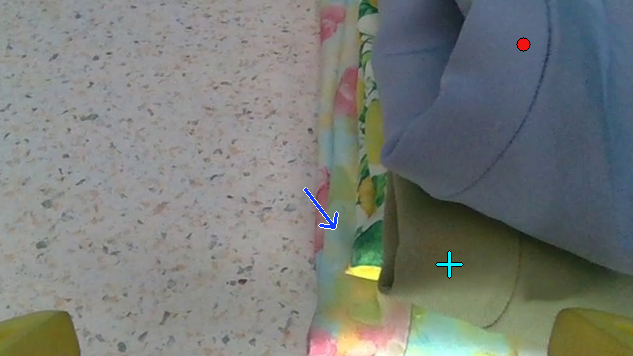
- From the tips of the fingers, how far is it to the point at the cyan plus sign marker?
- 3.3 cm, roughly.
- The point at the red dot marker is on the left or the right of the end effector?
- Right, as far as I can tell.
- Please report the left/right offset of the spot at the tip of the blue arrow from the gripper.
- It comes to 0.8 cm to the right.
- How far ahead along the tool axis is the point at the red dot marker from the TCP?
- Estimated 2.5 cm.
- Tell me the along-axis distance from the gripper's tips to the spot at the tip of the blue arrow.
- Approximately 6.1 cm.
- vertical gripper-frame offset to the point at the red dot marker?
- Just 5.1 cm up.
